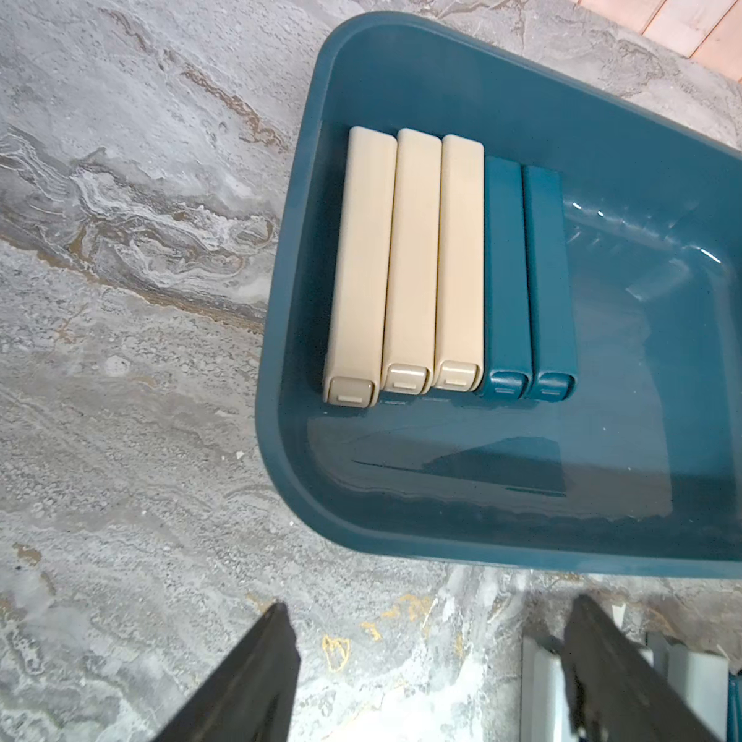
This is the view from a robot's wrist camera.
Question: From this photo, how wide is the beige bar at (365,225)?
Answer: approx. 0.026 metres

Question: Can you estimate how long the beige bar at (365,225) is?
Answer: approx. 0.140 metres

